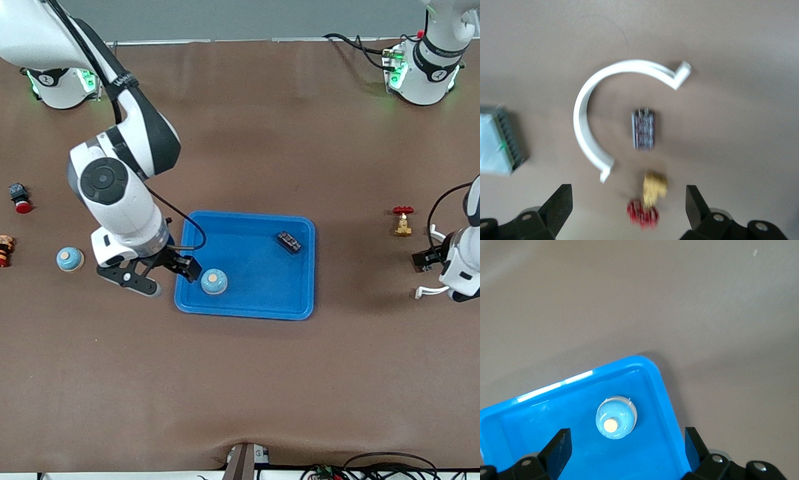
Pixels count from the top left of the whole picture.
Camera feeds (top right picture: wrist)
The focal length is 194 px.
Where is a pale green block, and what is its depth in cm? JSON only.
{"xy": [495, 145], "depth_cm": 27.6}
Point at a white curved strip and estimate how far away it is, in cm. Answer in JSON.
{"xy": [580, 120], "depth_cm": 25.8}
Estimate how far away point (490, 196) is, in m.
0.390
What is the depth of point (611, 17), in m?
0.217
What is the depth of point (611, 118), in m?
0.270
